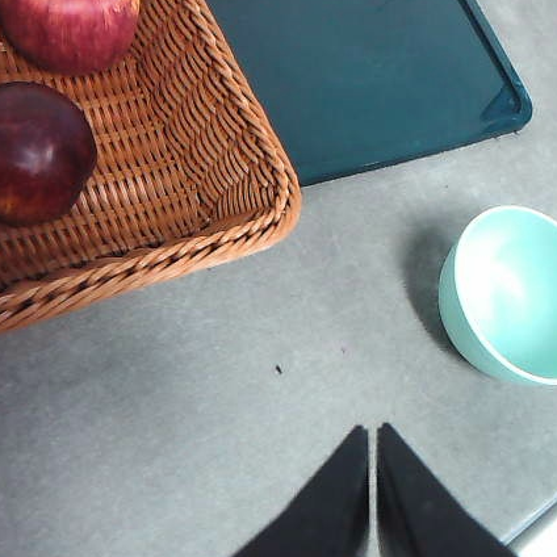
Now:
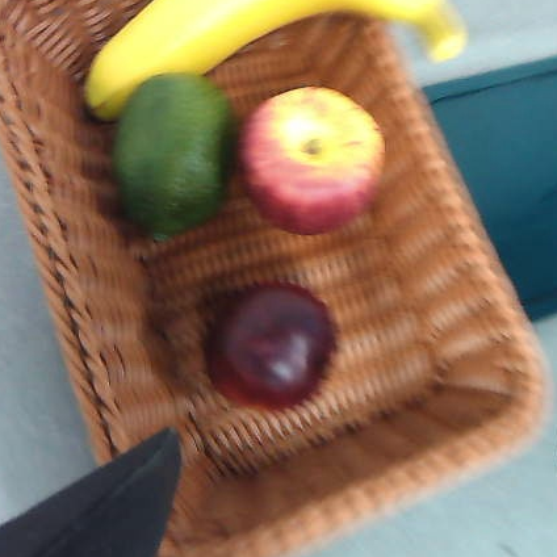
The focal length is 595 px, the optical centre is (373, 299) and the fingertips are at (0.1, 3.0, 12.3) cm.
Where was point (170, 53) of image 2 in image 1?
out of view
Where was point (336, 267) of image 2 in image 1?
[100, 114]
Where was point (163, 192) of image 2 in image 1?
out of view
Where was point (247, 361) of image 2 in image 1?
out of view
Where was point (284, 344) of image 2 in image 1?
[33, 127]
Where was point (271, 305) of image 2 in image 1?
[20, 93]
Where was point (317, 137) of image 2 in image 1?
out of view
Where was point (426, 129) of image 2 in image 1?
out of view
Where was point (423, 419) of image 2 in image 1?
[188, 238]
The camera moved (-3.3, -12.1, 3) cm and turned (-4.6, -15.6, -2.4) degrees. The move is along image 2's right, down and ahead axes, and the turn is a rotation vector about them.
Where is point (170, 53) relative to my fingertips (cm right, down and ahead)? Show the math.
Same point in image 1: out of view, so can't triangulate
Depth ≈ 29.4 cm
Right of the camera = (x − centre x) × depth / focal length = (170 − 373) × 29.4 / 595 = -10.0 cm
Down from the camera = (y − centre y) × depth / focal length = (53 − 299) × 29.4 / 595 = -12.2 cm
Offset = (right, down, depth) − fingertips = (-10.0, -12.2, 29.4) − (0.1, 3.0, 12.3) = (-10.1, -15.2, 17.1) cm
Between the fingers? no
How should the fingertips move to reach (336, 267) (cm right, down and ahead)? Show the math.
Same point in image 1: (100, 114)
Lens distortion: small
Corrected for the turn = (100, 114) rotated by (4.6, 15.6, 2.4) degrees = (282, 70)
Disparity in y = 70 − 267 = -197 px
Pixels from centre = 70 − 299 = -229 px
Depth = (focal length × move down − pixels from centre × move ahead) / disparity = (595 × (-12.1) − (-229) × 3) / (-197) = (-7199.5 − (-687)) / (-197) = -6512.5 / (-197) = 33.1 cm
Right of the camera = (x − centre x) × depth / focal length = (336 − 373) × 33.1 / 595 = -2.1 cm
Down from the camera = (y − centre y) × depth / focal length = (267 − 299) × 33.1 / 595 = -1.8 cm
Offset = (right, down, depth) − fingertips = (-2.1, -1.8, 33.1) − (0.1, 3.0, 12.3) = (-2.2, -4.8, 20.8) cm
Between the fingers? no
